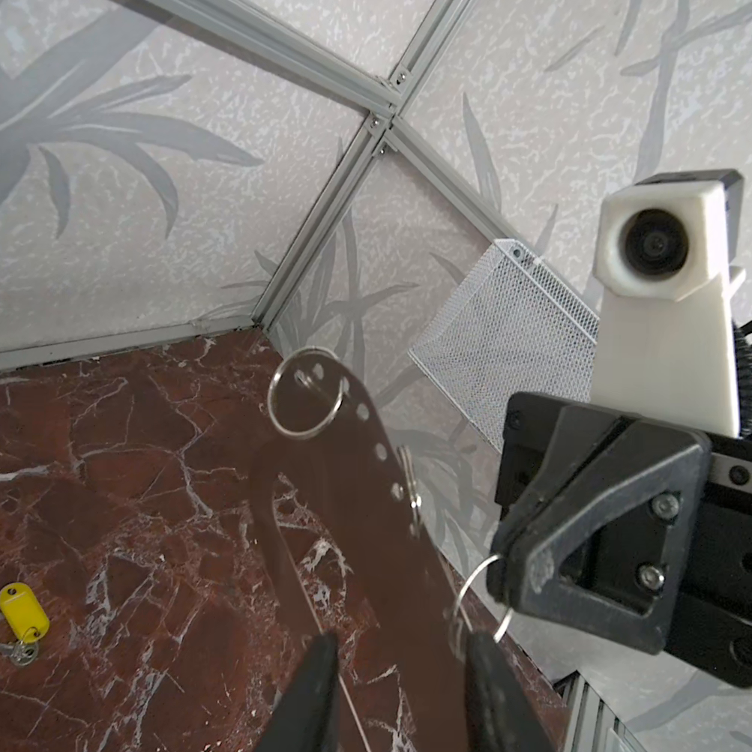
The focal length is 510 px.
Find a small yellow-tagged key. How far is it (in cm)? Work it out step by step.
Pixel: (18, 603)
Edge pixels: (6, 585), (39, 639)
Apparent size = √((39 - 6)² + (639 - 585)²) = 63 px
Actual size ≈ 4.9 cm
Depth = focal length · actual size / apparent size = 510 · 4.9 / 63 = 39.7 cm
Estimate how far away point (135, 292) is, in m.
0.640
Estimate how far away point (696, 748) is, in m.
0.697
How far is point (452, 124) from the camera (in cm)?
69.2
